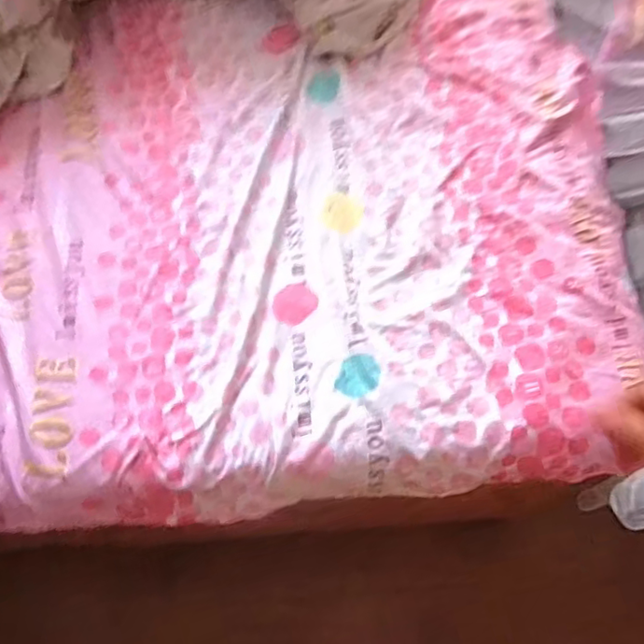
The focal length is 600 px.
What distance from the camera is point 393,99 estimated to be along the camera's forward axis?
1.37 meters

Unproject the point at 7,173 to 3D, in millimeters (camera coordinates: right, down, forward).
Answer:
(-621, -277, 1239)

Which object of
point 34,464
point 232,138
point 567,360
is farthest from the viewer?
point 232,138

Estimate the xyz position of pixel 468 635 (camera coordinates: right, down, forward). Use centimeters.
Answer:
(35.4, 75.0, 134.4)

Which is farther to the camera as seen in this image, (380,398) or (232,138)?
(232,138)

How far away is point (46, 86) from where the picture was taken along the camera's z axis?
136.3 cm

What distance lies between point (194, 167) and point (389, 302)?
475 millimetres

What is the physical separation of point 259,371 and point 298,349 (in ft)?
0.26

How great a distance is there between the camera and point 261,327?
1070 mm

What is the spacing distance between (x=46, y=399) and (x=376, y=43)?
98.6cm

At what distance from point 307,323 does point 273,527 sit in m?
0.62

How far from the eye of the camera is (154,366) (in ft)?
3.40

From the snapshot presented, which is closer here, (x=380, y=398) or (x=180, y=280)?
(x=380, y=398)

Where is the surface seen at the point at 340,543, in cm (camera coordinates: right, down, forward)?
(4.6, 55.4, 143.0)

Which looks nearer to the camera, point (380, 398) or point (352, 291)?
point (380, 398)

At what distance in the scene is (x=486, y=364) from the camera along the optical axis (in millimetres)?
1048

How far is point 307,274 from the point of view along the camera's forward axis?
113.8cm

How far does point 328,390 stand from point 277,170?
1.570 feet

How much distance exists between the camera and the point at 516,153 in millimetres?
1285

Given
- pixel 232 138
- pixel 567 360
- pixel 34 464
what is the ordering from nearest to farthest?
pixel 34 464 → pixel 567 360 → pixel 232 138

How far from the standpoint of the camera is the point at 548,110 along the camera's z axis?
52.97 inches

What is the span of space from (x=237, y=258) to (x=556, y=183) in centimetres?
60.7

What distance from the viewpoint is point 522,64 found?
1419 millimetres
